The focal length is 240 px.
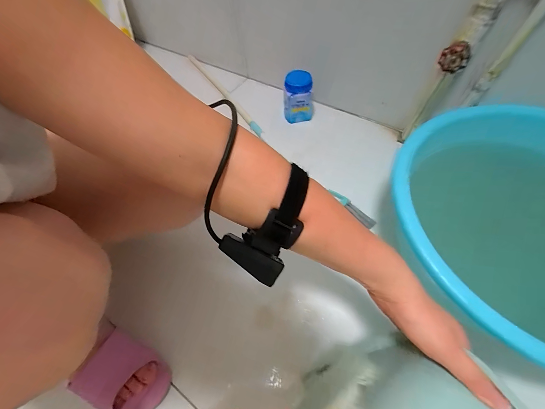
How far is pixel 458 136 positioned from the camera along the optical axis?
17.82 inches

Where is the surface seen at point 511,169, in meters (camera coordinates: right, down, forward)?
(0.450, -0.066, 0.462)

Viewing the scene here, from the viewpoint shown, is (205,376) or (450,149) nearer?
(205,376)

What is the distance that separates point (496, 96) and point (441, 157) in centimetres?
16.5

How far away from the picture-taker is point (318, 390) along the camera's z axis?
284 mm

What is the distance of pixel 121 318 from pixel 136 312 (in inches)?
0.91

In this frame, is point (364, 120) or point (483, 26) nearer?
point (483, 26)

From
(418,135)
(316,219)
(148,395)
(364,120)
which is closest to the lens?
(316,219)

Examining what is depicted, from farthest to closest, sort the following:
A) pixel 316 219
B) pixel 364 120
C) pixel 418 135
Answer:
1. pixel 364 120
2. pixel 418 135
3. pixel 316 219

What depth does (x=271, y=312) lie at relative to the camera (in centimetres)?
45.9

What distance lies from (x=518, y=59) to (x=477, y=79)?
0.058 meters

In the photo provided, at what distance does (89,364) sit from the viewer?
388 millimetres

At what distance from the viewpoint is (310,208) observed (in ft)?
0.737

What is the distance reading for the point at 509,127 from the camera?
431 millimetres

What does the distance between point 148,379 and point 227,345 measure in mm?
134

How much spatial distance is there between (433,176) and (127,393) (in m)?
0.686

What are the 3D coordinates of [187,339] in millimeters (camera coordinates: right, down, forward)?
(-151, 238, 433)

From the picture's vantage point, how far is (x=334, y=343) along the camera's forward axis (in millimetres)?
433

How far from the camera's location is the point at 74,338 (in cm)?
16.3

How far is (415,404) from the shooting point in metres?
0.224

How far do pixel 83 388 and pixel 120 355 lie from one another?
6.5 cm

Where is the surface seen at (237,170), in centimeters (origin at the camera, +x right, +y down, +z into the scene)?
(-3.0, -2.9, 20.8)

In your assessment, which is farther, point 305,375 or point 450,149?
point 450,149
